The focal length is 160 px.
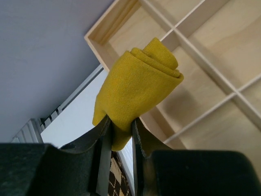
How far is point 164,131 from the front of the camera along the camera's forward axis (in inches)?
9.69

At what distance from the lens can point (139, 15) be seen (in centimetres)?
28.4

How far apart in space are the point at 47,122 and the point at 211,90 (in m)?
0.387

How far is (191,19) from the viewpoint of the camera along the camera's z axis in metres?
0.220

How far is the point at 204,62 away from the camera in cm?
20.3

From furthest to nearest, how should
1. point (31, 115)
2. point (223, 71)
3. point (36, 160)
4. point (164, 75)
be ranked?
point (31, 115), point (223, 71), point (164, 75), point (36, 160)

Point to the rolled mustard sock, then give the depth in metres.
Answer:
(136,86), 0.116 metres

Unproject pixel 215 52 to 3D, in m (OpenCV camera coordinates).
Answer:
(0.121, -0.065, 0.222)

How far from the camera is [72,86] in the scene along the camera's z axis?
1.253ft

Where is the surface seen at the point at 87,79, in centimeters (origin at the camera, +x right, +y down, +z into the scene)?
(-9.5, -4.3, 35.9)

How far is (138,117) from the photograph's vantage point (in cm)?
13.0

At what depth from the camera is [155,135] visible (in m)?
0.221

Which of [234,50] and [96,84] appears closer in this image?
[234,50]

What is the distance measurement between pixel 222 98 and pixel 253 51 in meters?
0.069

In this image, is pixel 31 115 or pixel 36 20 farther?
pixel 31 115

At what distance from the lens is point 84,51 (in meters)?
0.321

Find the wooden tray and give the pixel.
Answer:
(204, 61)

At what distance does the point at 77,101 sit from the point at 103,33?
15.1cm

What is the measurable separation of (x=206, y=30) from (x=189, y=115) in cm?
12.4
